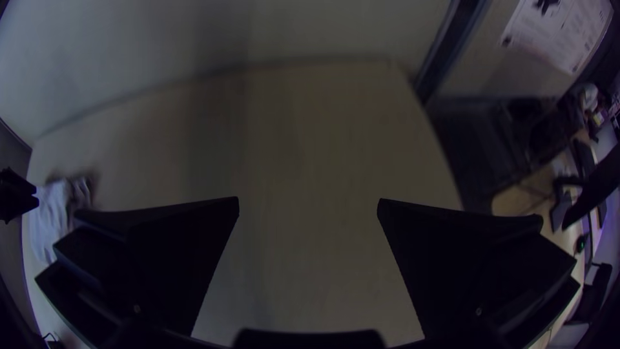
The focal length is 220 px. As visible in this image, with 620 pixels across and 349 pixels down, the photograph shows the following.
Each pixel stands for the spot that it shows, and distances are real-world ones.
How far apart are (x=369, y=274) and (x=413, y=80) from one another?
0.481 meters

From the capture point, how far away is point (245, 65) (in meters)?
0.404

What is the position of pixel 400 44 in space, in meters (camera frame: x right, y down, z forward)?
(0.197, -0.220, 0.412)

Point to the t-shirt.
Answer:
[50, 216]

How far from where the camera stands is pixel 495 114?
1482 millimetres

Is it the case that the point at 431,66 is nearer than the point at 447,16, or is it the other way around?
the point at 447,16

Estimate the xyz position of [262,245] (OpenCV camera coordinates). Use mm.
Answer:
(-58, 124, 256)

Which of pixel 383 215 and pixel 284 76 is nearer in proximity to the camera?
pixel 383 215

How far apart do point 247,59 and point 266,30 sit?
74 millimetres

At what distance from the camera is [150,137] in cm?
32.2

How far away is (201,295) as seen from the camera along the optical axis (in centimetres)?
6.6

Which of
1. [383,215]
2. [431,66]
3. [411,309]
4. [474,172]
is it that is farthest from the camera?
[474,172]

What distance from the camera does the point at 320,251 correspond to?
256 mm

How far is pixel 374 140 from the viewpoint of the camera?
332mm

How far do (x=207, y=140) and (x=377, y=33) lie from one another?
36.8 cm

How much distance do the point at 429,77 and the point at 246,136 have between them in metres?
0.475

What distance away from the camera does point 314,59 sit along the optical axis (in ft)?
1.372

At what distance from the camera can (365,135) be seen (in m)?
0.335
